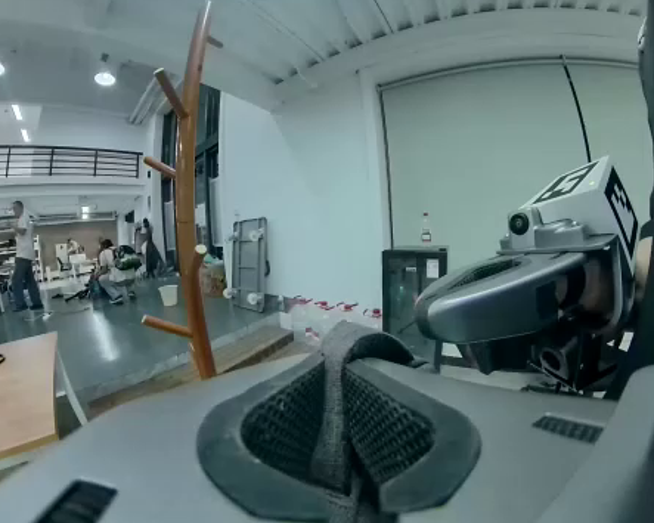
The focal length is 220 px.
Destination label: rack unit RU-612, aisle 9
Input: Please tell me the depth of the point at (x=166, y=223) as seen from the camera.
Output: It's about 4.03 m away.
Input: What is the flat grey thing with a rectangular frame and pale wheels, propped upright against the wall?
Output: It is a folded platform cart leaning against the wall.
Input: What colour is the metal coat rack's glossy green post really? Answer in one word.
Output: Brown
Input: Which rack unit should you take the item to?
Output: You should take it to rack unit RU-612.
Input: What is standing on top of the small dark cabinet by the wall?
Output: A bottle.
